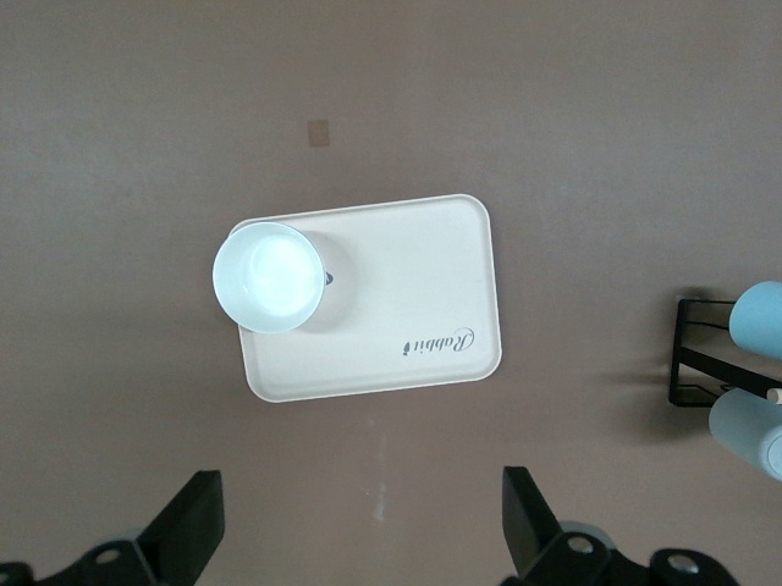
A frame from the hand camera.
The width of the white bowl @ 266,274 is 12 cm.
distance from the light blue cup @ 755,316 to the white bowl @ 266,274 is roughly 50 cm
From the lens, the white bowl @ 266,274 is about 54 cm away.
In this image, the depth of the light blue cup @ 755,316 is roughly 45 cm.
